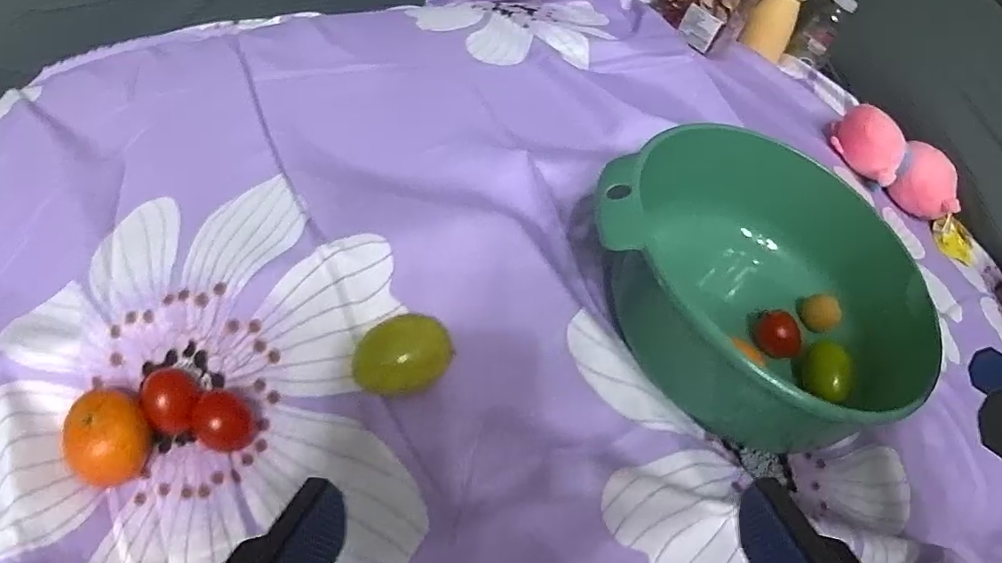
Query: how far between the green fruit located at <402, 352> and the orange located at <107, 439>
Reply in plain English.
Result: From the green fruit located at <402, 352> to the orange located at <107, 439> it is 5.3in.
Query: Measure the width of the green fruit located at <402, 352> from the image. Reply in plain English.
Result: A gripper closing on the green fruit located at <402, 352> needs an opening of about 1.8in.
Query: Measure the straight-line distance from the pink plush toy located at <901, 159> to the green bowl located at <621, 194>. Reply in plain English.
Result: The distance from the pink plush toy located at <901, 159> to the green bowl located at <621, 194> is 18.6in.
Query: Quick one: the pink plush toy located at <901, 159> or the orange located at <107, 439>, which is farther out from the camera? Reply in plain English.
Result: Given the orange located at <107, 439> and the pink plush toy located at <901, 159>, the farther one from the lens is the pink plush toy.
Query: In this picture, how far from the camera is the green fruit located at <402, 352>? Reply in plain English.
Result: In this image, the depth of the green fruit located at <402, 352> is roughly 9.0in.
